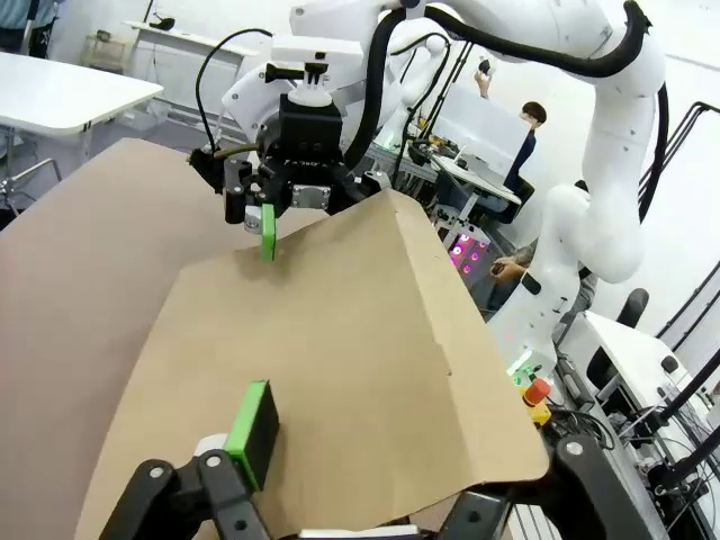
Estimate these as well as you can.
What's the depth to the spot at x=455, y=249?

It's about 254.7 centimetres away.

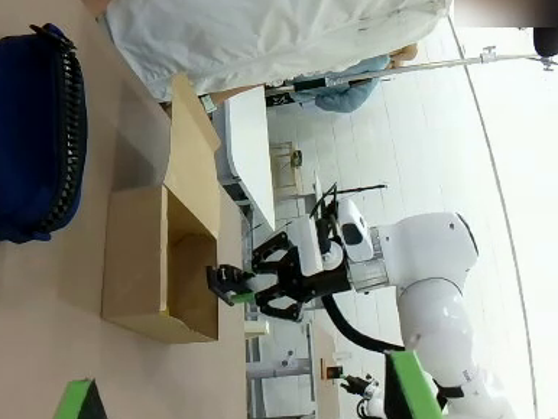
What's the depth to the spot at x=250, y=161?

It's about 164.5 centimetres away.

